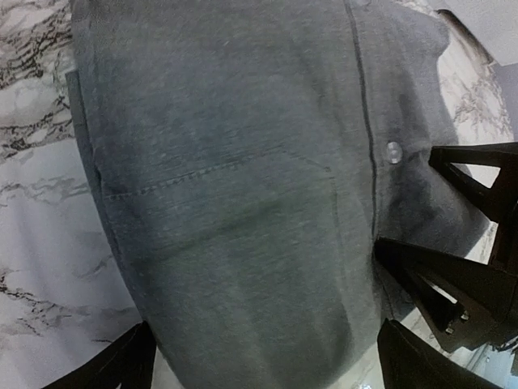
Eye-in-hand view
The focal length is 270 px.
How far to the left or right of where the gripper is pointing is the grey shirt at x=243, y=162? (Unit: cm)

0.9 centimetres left

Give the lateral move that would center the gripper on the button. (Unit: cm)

7.8 centimetres right

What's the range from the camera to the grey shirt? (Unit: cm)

10.5 centimetres

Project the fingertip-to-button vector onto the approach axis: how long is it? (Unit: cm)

8.9 centimetres

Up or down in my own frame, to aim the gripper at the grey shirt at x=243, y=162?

up

